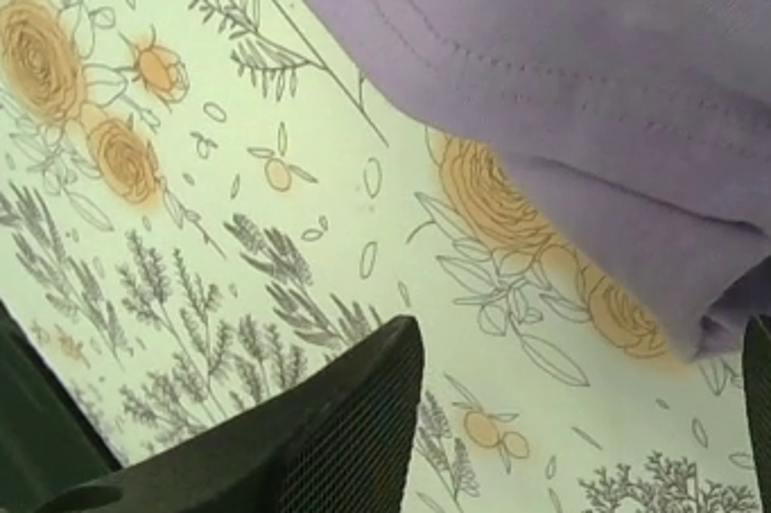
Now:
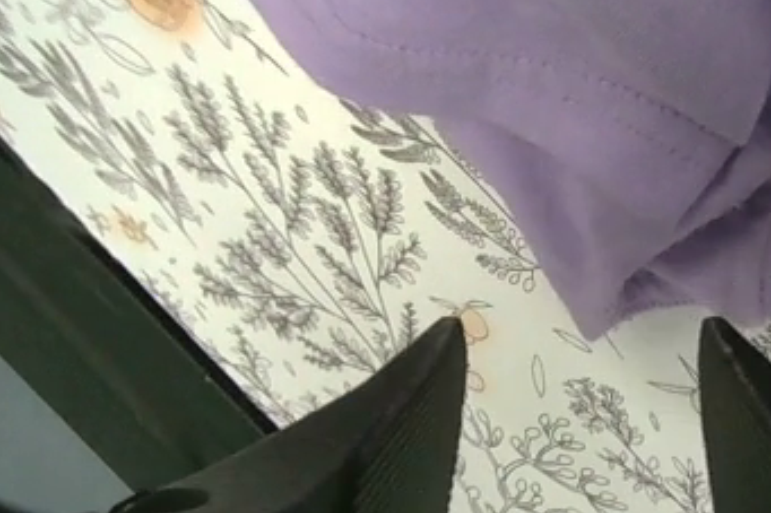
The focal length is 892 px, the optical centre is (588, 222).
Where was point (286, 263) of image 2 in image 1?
[202, 400]
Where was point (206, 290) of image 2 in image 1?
[128, 408]
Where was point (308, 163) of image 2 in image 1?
[233, 328]
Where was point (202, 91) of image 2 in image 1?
[152, 254]
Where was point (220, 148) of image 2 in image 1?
[160, 299]
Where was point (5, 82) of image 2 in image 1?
out of view
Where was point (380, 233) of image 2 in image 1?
hidden
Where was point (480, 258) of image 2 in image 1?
hidden
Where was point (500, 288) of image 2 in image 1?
hidden
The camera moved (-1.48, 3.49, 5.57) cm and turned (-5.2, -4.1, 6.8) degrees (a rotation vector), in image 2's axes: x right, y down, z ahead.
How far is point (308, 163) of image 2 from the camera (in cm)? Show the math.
Same point in image 1: (233, 328)
Lens distortion: small
With the camera's turn undone = (233, 328) rotated by (5.2, 4.1, -6.8) degrees = (317, 281)
Parallax in y = 281 - 163 = 118 px
Pixels from centre = 281 - 222 = 59 px
Depth = (focal length · move down - pixels from centre · move ahead) / parallax = (892 · 3.49 - 59 · 5.57) / 118 = (3113.08 - 328.63) / 118 = 2784.45 / 118 = 23.6 cm
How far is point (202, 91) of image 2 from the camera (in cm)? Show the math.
Same point in image 1: (152, 254)
Lens distortion: small
With the camera's turn undone = (152, 254) rotated by (5.2, 4.1, -6.8) degrees = (231, 219)
Parallax in y = 219 - 91 = 128 px
Pixels from centre = 219 - 222 = -3 px
Depth = (focal length · move down - pixels from centre · move ahead) / parallax = (892 · 3.49 - (-3) · 5.57) / 128 = (3113.08 - (-16.71)) / 128 = 3129.79 / 128 = 24.5 cm
